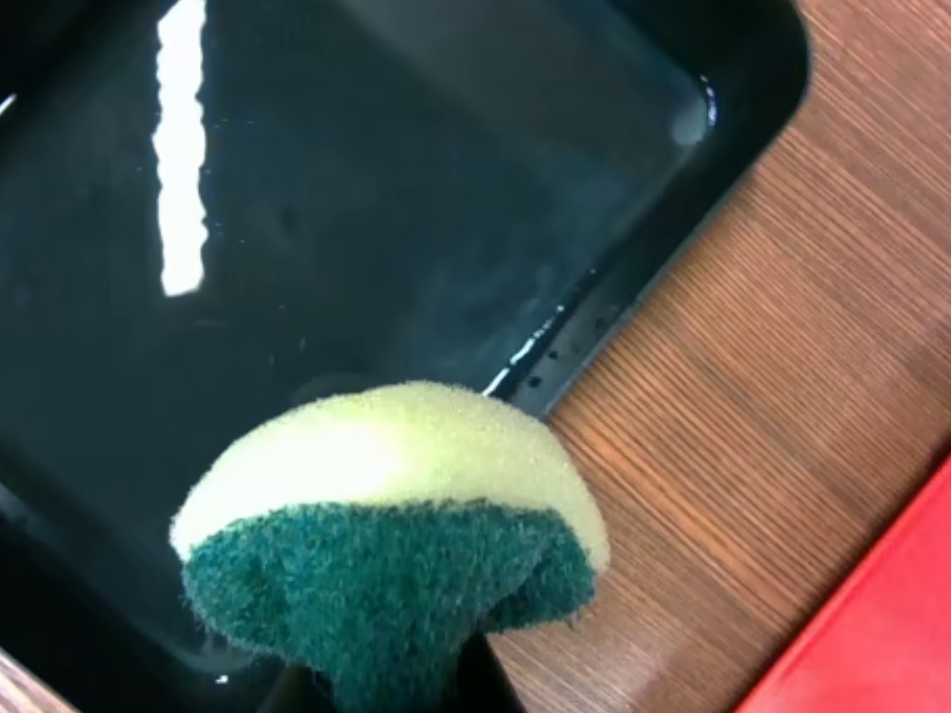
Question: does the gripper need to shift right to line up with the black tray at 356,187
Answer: No

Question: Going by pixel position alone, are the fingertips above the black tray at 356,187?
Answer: No

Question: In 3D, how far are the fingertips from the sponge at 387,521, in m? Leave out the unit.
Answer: 0.041

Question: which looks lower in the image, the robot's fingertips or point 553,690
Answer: Point 553,690

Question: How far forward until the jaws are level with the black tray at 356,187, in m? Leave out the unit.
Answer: 0.149

